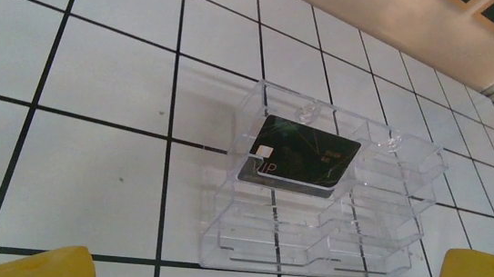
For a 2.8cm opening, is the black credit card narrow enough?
No.
